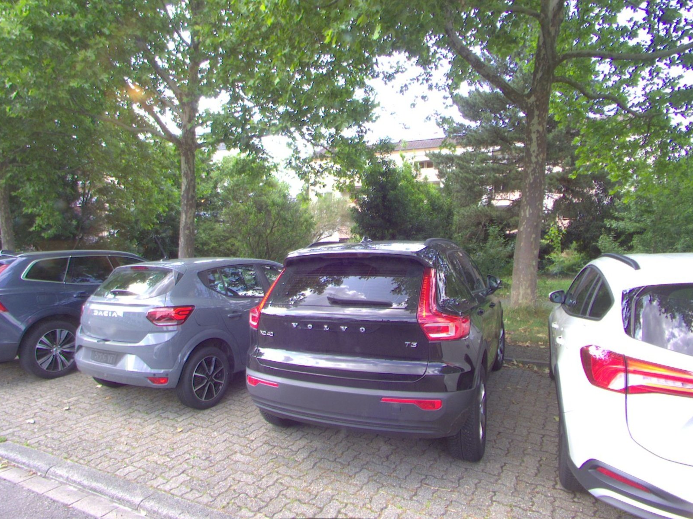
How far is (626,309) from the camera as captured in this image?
91.4 inches

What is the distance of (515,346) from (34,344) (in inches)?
267

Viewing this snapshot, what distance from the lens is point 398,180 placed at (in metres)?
15.4

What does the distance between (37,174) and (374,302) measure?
55.6 ft

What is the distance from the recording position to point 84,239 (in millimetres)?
25767

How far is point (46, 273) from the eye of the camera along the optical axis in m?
5.50

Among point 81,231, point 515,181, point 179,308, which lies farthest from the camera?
point 81,231

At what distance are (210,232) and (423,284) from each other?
33057 mm

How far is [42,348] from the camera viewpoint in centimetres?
535

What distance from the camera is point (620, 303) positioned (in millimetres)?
2436

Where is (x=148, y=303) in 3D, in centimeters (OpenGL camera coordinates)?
(-191, -41, -400)

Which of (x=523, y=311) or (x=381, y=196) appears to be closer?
(x=523, y=311)

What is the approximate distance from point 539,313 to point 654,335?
22.6 feet

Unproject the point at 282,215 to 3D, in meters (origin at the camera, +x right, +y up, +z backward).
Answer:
(-3.03, 2.00, -19.91)

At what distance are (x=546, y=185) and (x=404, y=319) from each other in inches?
284

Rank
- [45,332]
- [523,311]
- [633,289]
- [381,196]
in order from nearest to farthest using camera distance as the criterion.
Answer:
[633,289] < [45,332] < [523,311] < [381,196]

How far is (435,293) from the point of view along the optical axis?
9.73ft

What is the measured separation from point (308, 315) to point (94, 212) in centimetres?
2650

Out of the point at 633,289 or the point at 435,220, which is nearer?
the point at 633,289

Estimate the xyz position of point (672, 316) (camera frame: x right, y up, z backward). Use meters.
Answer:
(1.54, -0.26, -2.10)

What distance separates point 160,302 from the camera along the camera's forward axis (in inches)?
159

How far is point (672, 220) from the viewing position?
15.7 m
